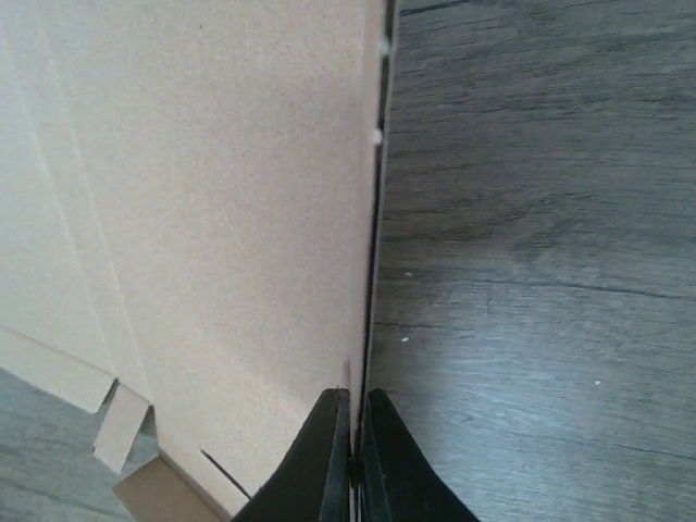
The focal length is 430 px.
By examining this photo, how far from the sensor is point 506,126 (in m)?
0.15

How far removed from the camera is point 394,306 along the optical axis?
7.02 inches

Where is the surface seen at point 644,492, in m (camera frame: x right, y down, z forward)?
(0.110, 0.086, 0.156)

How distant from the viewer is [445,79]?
6.26 inches

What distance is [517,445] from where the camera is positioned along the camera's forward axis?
16.9 cm

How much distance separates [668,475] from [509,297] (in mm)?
84

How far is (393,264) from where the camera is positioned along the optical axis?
176 millimetres

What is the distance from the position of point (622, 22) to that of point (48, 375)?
0.33 meters

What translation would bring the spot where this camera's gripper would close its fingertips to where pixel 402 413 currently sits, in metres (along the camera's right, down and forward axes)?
(0.023, 0.032, 0.089)

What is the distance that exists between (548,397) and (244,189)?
14.6 centimetres

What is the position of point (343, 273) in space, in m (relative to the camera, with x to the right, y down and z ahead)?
(-0.001, 0.005, 0.163)

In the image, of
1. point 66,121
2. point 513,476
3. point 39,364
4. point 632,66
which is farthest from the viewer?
point 39,364

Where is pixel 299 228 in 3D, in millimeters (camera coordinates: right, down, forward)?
(-18, -13, 166)

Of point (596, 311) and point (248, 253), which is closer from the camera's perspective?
point (596, 311)

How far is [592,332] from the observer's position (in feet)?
0.51

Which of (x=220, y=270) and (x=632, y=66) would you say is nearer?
(x=632, y=66)

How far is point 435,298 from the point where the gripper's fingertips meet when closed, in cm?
8.7

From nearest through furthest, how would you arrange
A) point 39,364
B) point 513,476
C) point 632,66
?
point 632,66, point 513,476, point 39,364

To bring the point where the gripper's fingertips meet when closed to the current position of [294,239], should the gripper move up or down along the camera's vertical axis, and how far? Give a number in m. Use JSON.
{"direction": "up", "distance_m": 0.043}

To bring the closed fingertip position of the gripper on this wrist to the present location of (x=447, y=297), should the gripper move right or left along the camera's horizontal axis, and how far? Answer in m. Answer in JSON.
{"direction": "right", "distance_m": 0.039}

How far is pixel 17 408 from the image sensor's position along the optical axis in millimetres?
275

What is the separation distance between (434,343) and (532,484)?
6.8 centimetres

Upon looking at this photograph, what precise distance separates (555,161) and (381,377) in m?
0.11

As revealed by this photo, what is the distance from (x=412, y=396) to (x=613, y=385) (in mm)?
76

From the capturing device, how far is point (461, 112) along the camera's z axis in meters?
0.16

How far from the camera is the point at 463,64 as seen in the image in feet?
0.51
